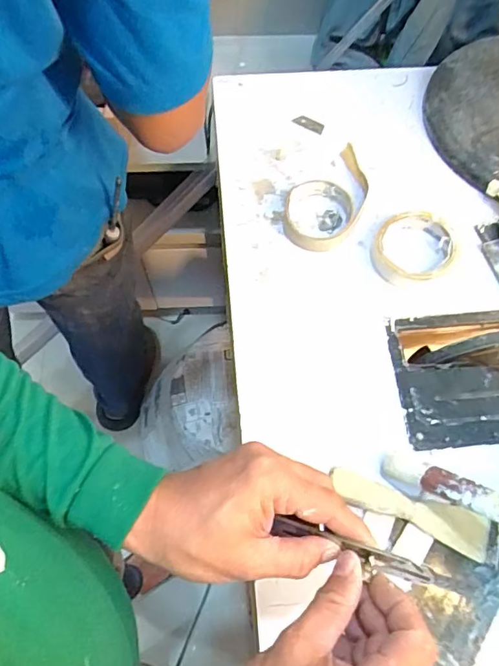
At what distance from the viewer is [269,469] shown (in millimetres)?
300

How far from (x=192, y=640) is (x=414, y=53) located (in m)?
1.188

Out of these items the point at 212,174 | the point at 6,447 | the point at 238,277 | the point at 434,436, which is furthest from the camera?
the point at 212,174

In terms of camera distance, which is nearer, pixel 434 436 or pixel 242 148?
pixel 434 436

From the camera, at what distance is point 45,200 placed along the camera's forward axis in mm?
488

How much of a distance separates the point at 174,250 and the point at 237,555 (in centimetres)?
85.1

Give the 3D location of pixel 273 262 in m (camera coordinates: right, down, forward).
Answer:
(0.026, -0.079, 0.557)

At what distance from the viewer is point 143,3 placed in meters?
0.315

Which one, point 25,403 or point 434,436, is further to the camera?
point 434,436

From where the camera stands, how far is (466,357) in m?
0.566

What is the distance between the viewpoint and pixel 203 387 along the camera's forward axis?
3.046ft

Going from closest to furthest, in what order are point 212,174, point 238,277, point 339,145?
point 238,277 → point 339,145 → point 212,174

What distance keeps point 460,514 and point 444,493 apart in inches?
2.16

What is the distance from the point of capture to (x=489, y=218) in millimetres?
582

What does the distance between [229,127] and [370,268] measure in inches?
10.51

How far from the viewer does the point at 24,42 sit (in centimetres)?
33.7

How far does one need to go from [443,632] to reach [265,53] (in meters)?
0.935

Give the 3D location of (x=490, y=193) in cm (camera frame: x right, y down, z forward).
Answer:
(28.3, -16.3, 58.4)

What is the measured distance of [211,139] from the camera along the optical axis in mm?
772

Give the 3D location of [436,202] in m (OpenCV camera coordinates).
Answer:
(0.219, -0.153, 0.584)

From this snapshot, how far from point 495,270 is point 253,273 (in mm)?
270

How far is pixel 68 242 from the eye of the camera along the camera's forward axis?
530mm

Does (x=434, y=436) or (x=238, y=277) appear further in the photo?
(x=238, y=277)
